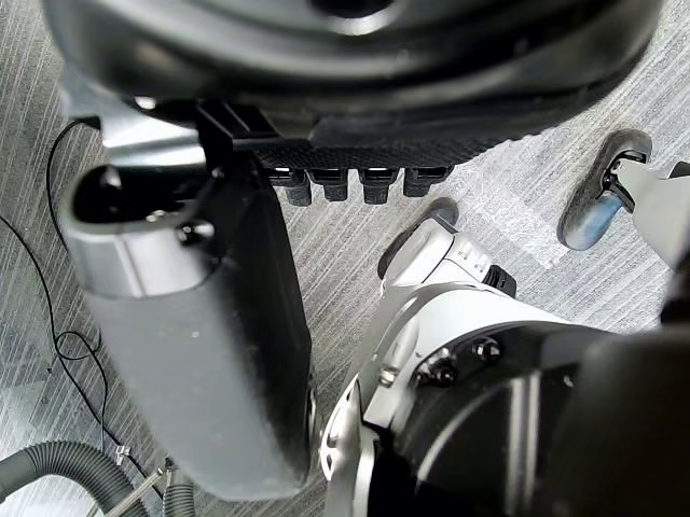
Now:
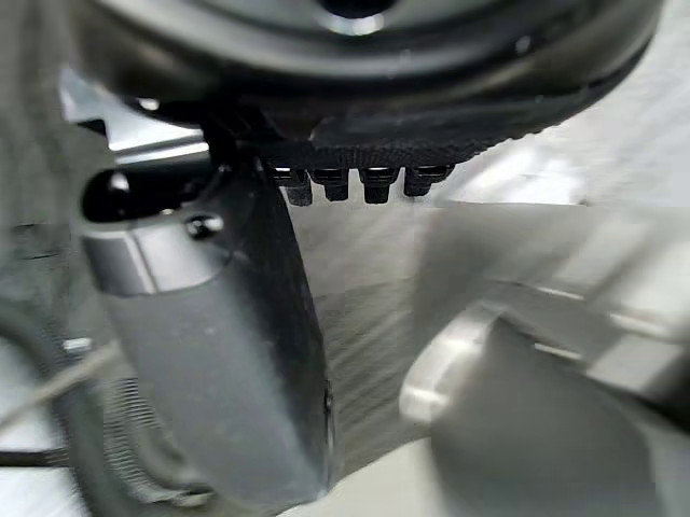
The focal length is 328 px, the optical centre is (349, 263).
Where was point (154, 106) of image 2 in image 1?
on the gripper
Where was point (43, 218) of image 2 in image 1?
[82, 322]
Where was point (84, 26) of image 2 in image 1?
on the gripper
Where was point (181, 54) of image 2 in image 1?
on the gripper
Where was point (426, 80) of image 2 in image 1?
on the gripper
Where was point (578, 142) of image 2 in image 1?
[533, 214]
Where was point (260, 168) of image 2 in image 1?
on the gripper
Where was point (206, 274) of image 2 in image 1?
moved
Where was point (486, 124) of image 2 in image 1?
on the gripper
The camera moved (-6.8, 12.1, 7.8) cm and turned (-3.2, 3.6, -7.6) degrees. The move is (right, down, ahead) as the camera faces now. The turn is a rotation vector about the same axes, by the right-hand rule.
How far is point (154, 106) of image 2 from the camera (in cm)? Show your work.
Match in image 1: it moves with the camera, so can't triangulate
Estimated depth ≈ 4.8 cm
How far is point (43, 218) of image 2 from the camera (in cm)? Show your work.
Match in image 1: (82, 322)
Lens distortion: small
Without the rotation = (82, 322) rotated by (3.2, -3.6, 7.6) degrees = (43, 267)
Disparity in y = 267 - 218 = 49 px
Pixels from centre = 267 - 263 = 4 px
Depth = (focal length * move down - pixels from centre * move ahead) / disparity = (328 * 12.1 - 4 * 7.8) / 49 = (3968.8 - 31.2) / 49 = 3937.6 / 49 = 80.4 cm
